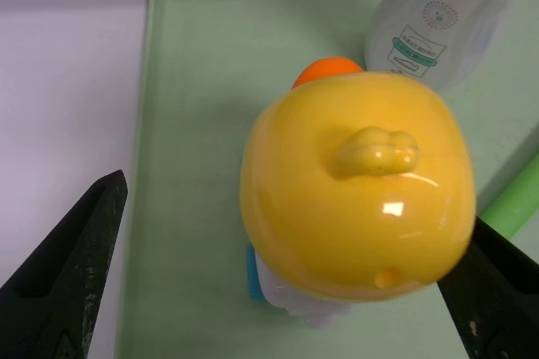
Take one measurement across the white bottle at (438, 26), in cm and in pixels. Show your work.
True size ≈ 4.6 cm
Edge pixels: (378, 7), (490, 43)
Apparent size = √((490 − 378)² + (43 − 7)²) = 118 px
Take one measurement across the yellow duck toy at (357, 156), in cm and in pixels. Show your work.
True size ≈ 4.5 cm
Edge pixels: (357, 68), (357, 301)
Apparent size = 301 − 68 = 233 px
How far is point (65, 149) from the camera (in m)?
0.197
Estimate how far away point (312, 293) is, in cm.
7.7
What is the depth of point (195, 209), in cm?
18.2
